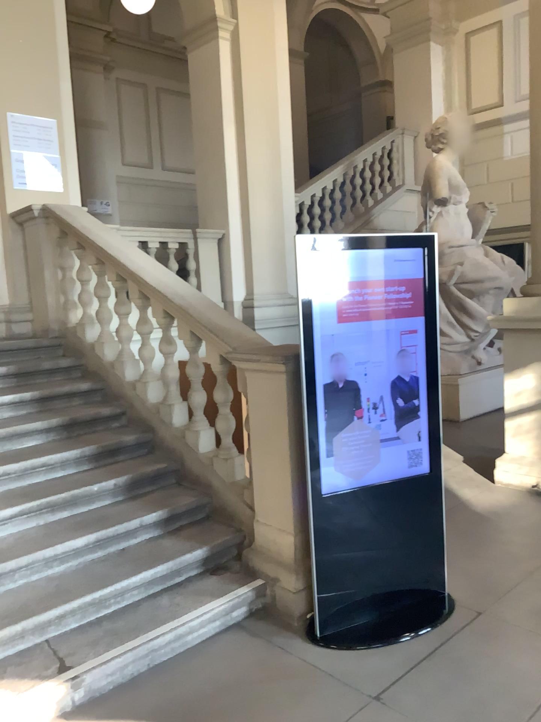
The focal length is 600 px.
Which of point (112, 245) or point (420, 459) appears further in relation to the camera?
point (112, 245)

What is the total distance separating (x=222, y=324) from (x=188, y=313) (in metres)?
0.27

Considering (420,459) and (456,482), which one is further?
(456,482)

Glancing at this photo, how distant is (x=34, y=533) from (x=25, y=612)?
49 cm

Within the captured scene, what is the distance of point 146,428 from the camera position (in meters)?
4.05

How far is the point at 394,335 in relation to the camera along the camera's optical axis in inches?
113

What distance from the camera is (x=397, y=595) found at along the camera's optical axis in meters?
2.94

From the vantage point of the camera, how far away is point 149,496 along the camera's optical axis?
11.4 feet

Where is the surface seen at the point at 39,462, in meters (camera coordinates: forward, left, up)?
(3.48, 1.33, -0.63)

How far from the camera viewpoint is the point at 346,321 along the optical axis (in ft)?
9.02

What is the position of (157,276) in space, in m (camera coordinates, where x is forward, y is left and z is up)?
(3.83, 0.71, 0.49)

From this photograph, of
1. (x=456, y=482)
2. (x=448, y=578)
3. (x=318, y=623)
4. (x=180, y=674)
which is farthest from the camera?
(x=456, y=482)

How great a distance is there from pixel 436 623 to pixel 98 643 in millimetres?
1510

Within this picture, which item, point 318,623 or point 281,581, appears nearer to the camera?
point 318,623

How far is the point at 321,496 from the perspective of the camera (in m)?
2.73

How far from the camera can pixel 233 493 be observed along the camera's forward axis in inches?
134

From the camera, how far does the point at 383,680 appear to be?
242 cm

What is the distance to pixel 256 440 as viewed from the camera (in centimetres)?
306

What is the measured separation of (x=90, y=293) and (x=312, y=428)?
252 cm

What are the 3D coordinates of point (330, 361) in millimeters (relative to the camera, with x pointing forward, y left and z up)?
(2725, -273, -36)

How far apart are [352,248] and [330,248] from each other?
0.37 ft

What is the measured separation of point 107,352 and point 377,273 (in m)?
2.33

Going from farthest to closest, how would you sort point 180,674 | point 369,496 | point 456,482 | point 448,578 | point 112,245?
point 456,482
point 112,245
point 448,578
point 369,496
point 180,674
